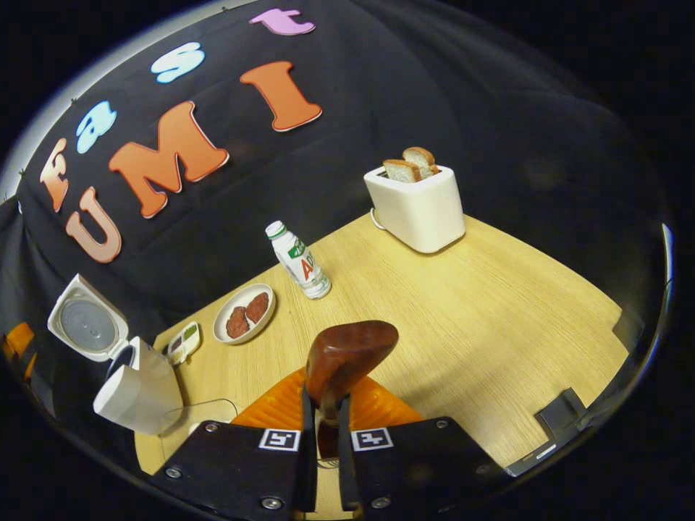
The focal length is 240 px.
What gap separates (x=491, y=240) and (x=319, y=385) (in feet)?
1.42

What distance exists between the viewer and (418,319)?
0.33 meters

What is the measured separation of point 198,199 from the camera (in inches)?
22.69

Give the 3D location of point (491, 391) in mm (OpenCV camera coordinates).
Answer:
(175, 170, 190)

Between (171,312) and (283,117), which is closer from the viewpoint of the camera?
(283,117)

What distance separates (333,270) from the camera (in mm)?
541

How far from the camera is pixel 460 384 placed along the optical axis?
219 mm

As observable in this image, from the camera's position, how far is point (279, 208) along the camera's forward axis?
67.8 cm

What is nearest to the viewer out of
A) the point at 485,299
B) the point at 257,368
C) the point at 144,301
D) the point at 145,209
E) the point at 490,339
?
the point at 490,339

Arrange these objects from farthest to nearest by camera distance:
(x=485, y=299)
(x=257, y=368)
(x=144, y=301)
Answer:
(x=144, y=301)
(x=257, y=368)
(x=485, y=299)

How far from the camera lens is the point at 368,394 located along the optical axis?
10.3 centimetres

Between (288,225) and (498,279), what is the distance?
0.61 metres

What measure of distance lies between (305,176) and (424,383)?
65.7 cm

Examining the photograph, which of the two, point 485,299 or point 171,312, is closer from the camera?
point 485,299

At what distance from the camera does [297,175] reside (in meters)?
0.64

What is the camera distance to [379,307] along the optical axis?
0.39 meters

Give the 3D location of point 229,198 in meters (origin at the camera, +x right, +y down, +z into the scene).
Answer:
(-0.350, -0.215, 0.610)

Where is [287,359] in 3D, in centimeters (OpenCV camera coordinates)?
(-10.3, 20.1, 36.7)

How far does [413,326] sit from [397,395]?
0.399ft

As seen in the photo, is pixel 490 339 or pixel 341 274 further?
pixel 341 274

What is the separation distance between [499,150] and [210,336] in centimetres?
108.9

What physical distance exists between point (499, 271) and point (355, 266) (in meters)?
0.30

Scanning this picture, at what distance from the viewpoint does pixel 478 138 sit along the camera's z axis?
589 millimetres
